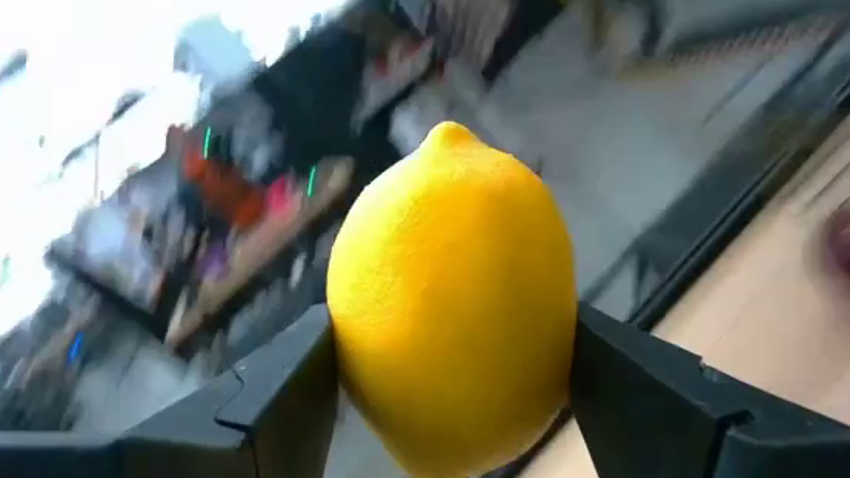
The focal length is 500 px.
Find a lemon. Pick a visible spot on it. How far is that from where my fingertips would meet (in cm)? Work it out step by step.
Where the fingertips would meet: at (445, 332), depth: about 11.0 cm
Lemon: at (451, 288), depth: about 8.3 cm
Ahead = object depth - fingertip depth = 8.3 - 11.0 = -2.7 cm
Right of the fingertips: about -0.1 cm
Down from the fingertips: about -1.2 cm
Straight-line distance = sqrt(ahead^2 + right^2 + down^2) = sqrt((-2.7)^2 + (-0.1)^2 + (-1.2)^2) = 3.0 cm
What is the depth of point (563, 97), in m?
3.425
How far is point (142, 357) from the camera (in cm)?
269.8
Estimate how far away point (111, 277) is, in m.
2.607
